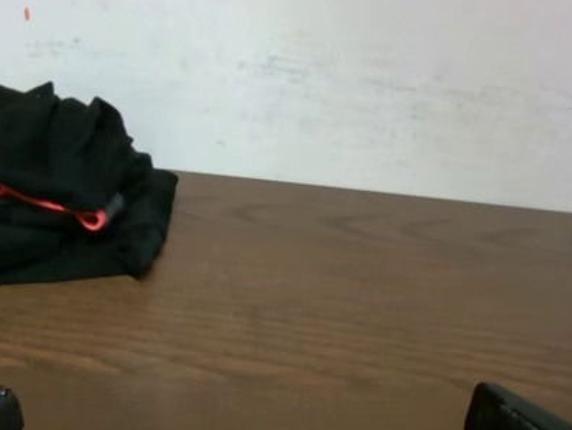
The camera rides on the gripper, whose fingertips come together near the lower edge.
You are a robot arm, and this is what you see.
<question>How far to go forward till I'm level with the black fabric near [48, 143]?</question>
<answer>Depth-wise, along the approach, the black fabric near [48, 143] lies in front of the fingers by 29.8 centimetres.</answer>
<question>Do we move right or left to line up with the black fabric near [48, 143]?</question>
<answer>The black fabric near [48, 143] is positioned to the gripper's left.</answer>
